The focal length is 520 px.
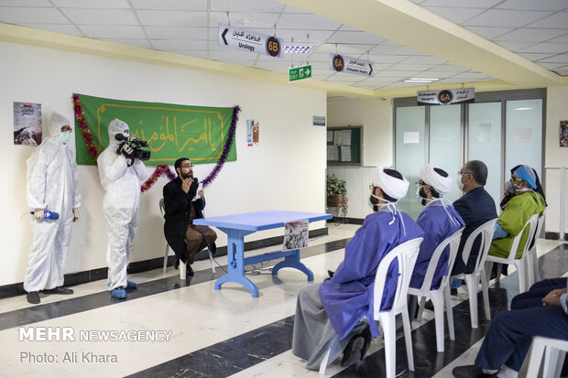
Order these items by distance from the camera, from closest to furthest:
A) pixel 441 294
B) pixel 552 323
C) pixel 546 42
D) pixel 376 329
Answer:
pixel 552 323
pixel 376 329
pixel 441 294
pixel 546 42

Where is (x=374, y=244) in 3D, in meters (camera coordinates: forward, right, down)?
(3.04, 0.53, 0.33)

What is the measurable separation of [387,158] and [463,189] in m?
6.02

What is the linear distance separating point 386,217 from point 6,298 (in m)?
3.97

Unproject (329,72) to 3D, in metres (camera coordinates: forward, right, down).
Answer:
(7.76, 0.68, -1.75)

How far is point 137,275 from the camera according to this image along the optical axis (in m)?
6.03

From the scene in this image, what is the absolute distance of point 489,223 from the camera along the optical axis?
4.12 m

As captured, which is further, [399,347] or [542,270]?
[542,270]

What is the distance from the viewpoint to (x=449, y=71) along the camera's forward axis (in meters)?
7.83

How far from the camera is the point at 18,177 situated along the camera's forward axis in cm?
516

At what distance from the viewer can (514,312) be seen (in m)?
2.71

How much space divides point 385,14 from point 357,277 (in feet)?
8.13

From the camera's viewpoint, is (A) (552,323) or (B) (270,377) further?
(B) (270,377)

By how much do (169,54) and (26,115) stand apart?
185cm

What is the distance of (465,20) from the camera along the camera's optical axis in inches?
199

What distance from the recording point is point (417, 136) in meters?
10.2

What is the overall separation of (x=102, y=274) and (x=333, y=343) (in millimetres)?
3549

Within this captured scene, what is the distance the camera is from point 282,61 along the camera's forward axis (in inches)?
270

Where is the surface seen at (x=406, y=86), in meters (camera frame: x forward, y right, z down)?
(9.45, 2.24, -1.88)

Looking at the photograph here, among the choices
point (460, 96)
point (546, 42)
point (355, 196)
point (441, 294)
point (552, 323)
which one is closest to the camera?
point (552, 323)

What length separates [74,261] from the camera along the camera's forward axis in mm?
5605

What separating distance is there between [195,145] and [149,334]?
3358 millimetres
